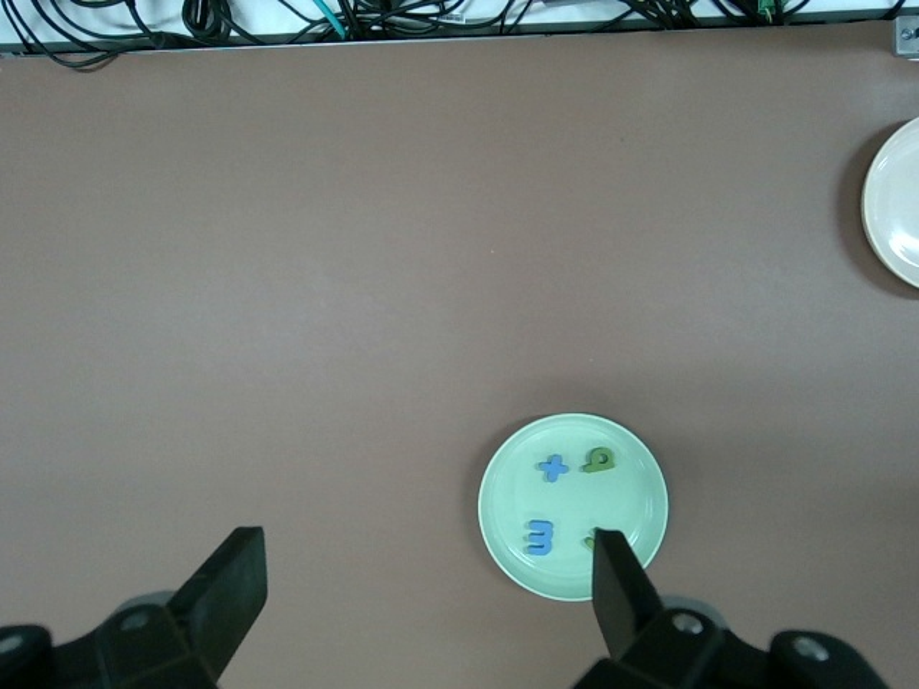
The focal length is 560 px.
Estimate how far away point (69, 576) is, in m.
0.620
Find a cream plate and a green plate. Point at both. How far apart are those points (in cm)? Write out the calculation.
Cream plate: at (896, 201), depth ~ 60.4 cm
Green plate: at (632, 501), depth ~ 60.5 cm
Gap in the image plane ~ 43.8 cm
Depth gap = 60.5 - 60.4 = 0.1 cm
Total distance = sqrt(gap in the image plane**2 + depth gap**2) = sqrt(43.8**2 + 0.1**2) = 43.8 cm
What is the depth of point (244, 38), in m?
0.621
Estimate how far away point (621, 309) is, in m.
0.616
